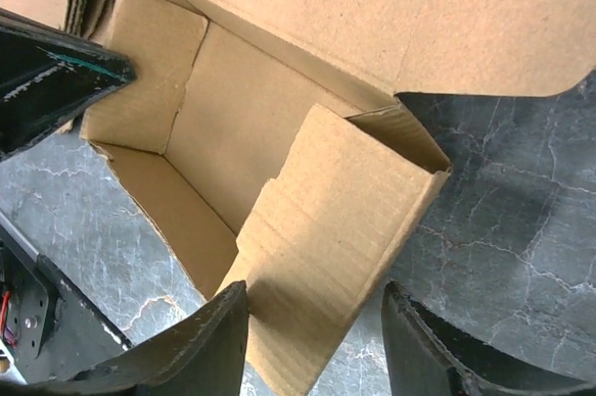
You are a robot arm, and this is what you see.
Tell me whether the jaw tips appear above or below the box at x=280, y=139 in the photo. below
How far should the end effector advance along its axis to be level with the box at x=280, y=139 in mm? 98
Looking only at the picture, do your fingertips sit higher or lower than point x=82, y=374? higher
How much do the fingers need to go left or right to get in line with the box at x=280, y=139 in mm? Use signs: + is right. -18
